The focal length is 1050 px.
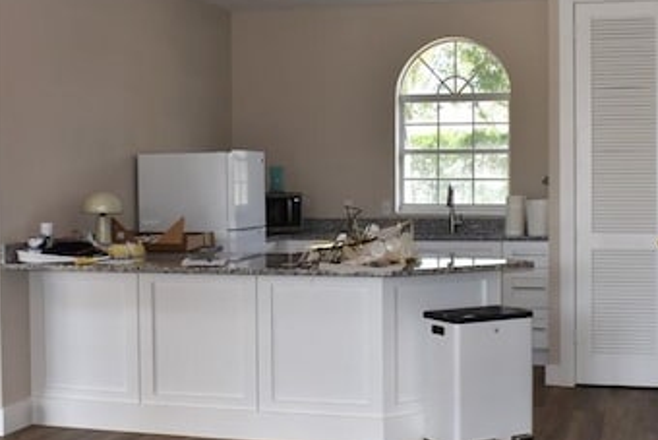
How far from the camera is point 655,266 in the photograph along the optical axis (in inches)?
240

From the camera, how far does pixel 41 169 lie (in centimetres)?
560

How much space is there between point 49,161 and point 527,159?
137 inches

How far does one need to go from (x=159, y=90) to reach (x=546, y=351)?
3.02 metres

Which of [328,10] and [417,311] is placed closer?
[417,311]

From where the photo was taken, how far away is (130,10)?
256 inches

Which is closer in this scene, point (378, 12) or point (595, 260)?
point (595, 260)

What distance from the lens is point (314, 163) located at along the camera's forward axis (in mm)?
8138

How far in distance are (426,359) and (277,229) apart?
283cm

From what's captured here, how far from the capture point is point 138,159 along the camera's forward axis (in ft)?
21.5

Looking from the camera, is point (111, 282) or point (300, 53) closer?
point (111, 282)

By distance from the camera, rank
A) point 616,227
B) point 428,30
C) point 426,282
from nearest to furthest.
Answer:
point 426,282 → point 616,227 → point 428,30

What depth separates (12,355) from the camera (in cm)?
540

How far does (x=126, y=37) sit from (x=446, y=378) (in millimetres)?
3041

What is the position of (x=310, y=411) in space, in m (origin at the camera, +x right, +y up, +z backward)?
(-0.08, -0.91, -5.05)

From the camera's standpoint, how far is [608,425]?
17.3 ft

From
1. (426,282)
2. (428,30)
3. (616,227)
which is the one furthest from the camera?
(428,30)

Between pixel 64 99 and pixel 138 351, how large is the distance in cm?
146

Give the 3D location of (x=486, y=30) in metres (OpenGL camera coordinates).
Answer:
(1.16, 1.40, -7.66)

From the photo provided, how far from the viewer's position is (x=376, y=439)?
4.93 metres

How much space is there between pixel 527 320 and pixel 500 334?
164 mm

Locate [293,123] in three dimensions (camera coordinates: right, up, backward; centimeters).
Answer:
(-27, 75, -815)

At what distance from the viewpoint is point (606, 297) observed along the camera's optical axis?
6.18m
